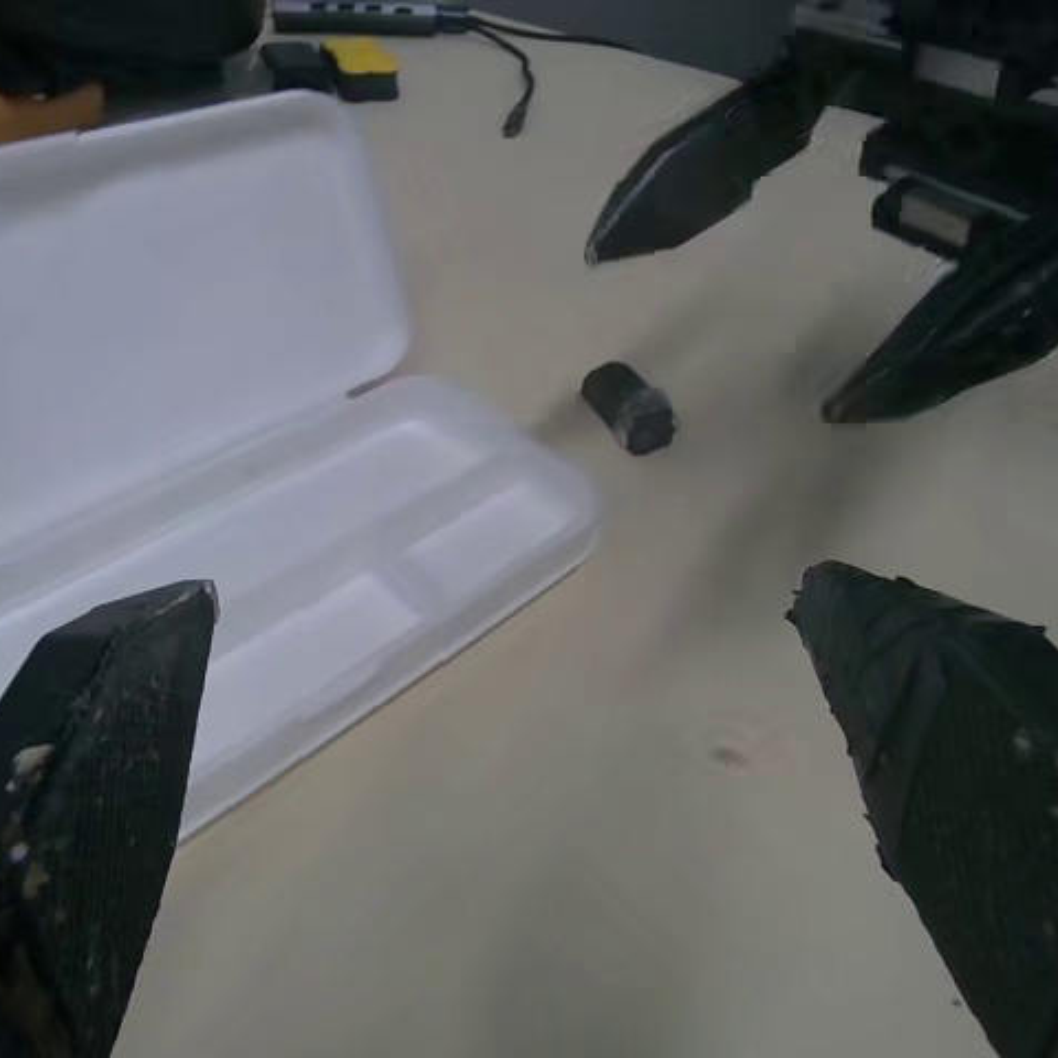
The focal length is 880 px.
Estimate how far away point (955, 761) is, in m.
0.07
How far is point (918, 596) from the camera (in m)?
0.09
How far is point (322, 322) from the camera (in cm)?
29.4
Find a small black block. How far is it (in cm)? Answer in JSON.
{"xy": [631, 411], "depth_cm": 28.8}
